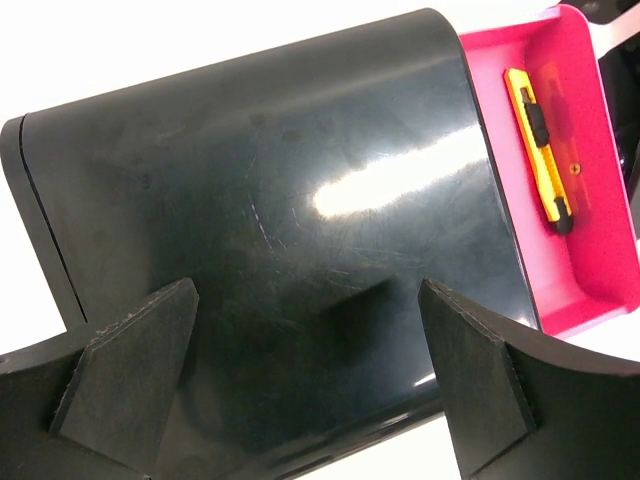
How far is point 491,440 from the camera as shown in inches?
3.51

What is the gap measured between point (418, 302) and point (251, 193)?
0.264 feet

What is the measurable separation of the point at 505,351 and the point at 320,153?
10.4cm

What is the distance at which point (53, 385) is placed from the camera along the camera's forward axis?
7.1cm

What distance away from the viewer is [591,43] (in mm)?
220

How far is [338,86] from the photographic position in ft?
0.522

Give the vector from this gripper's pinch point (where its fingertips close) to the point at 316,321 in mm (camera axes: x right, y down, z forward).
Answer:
(4, 15, 12)

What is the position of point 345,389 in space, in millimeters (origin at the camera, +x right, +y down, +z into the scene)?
(9, 63, 165)

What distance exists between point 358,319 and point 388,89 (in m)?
0.096

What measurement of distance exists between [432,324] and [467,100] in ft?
0.319

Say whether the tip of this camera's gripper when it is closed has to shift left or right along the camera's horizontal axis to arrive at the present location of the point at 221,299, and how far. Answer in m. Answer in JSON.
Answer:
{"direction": "left", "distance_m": 0.034}

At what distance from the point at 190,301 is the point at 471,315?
9.7cm

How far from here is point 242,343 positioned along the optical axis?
15.7 cm

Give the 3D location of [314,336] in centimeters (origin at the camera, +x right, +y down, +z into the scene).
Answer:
(-0.4, 4.0, 16.2)

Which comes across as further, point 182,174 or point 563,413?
point 182,174

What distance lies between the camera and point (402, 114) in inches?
6.42

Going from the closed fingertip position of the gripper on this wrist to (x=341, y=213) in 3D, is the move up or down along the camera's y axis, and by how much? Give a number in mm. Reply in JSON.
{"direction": "up", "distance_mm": 30}

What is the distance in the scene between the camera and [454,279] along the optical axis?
170 millimetres

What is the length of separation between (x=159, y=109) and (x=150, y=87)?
1.2cm

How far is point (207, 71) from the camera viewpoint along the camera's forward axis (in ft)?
0.515

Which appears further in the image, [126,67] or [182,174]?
[126,67]

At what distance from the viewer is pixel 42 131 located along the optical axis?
0.145m

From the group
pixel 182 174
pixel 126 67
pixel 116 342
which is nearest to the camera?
pixel 116 342

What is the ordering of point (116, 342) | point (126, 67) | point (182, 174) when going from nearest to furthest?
point (116, 342) → point (182, 174) → point (126, 67)

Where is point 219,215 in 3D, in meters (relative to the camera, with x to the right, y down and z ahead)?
(-0.041, -0.010, 0.153)

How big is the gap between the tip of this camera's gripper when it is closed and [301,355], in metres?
0.031
